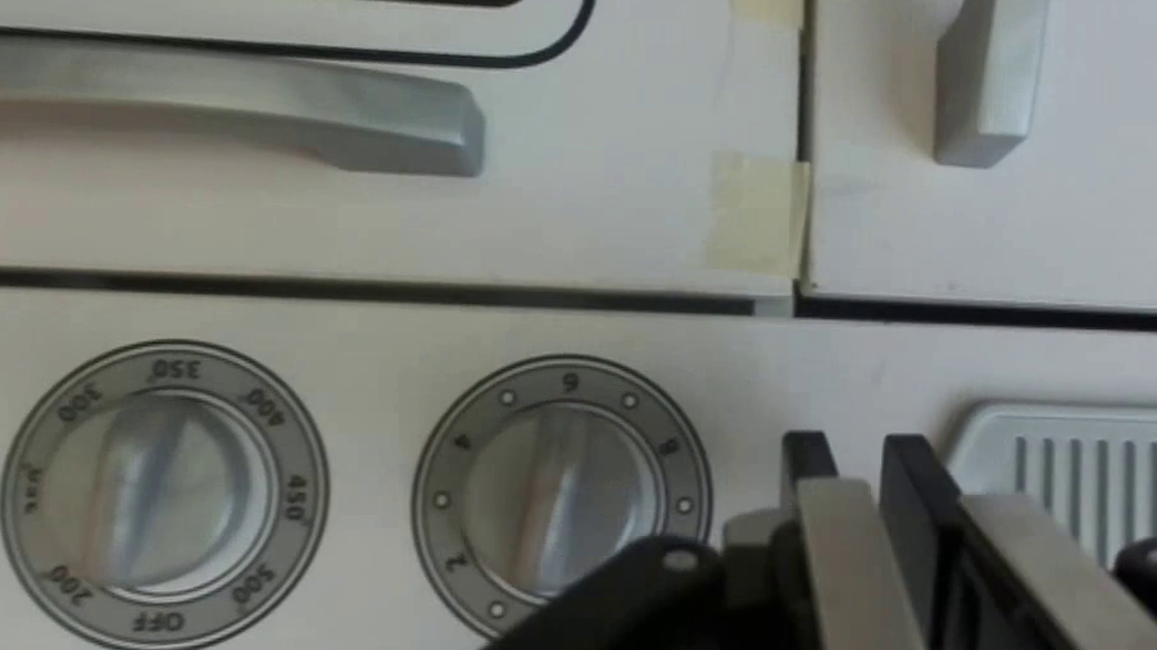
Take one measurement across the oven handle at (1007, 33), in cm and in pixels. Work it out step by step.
Actual size ≈ 1.8 cm
Edges: (951, 25), (1042, 38)
Apparent size = sqrt((1042 - 951)^2 + (38 - 25)^2) = 92 px
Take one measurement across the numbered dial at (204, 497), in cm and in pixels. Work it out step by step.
Actual size ≈ 5.6 cm
Edges: (3, 497), (326, 497)
Apparent size = 326 - 3 = 323 px
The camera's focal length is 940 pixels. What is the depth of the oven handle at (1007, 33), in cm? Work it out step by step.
Distance = focal length * actual size / apparent size = 940 * 1.8 / 92 = 18.4 cm
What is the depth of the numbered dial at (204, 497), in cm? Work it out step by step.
Distance = focal length * actual size / apparent size = 940 * 5.6 / 323 = 16.3 cm
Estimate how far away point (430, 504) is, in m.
0.177
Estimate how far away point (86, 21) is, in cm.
17.5
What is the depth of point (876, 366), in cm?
18.9
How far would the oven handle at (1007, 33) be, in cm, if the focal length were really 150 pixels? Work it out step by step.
Distance = focal length * actual size / apparent size = 150 * 1.8 / 92 = 2.9 cm
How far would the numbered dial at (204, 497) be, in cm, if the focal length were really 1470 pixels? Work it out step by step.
Distance = focal length * actual size / apparent size = 1470 * 5.6 / 323 = 25.5 cm
